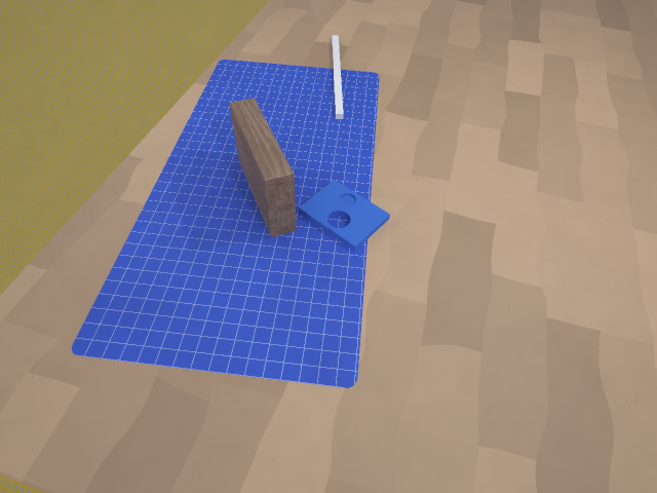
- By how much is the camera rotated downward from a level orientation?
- 52°
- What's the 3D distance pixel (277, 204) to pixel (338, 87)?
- 31 centimeters
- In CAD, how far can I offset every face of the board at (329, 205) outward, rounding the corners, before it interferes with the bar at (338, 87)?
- 14 centimeters
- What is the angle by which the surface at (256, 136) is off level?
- 0°
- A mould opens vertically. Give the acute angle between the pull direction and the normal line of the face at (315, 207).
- 0°
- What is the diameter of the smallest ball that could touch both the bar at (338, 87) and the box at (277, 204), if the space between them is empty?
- 14 centimeters
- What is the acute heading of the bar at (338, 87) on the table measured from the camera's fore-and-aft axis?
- 3°
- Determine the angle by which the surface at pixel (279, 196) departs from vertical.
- 0°
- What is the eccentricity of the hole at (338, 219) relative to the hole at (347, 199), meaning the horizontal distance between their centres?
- 3 centimeters
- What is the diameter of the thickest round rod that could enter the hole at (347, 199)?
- 2 centimeters
